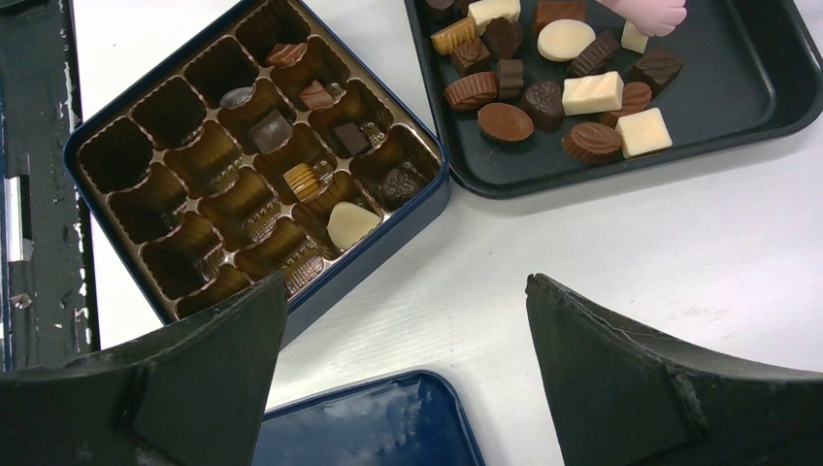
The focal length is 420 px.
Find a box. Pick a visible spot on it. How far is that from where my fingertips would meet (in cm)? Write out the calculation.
Where the fingertips would meet: at (404, 281), depth: about 15.0 cm
Box: at (116, 156), depth: about 27.7 cm
Ahead = object depth - fingertip depth = 27.7 - 15.0 = 12.7 cm
Right of the fingertips: about -19.3 cm
Down from the fingertips: about -6.8 cm
Total distance = sqrt(ahead^2 + right^2 + down^2) = sqrt(12.7^2 + (-19.3)^2 + (-6.8)^2) = 24.1 cm
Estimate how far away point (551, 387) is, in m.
0.121
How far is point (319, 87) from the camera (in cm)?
29.3
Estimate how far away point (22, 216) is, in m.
0.321
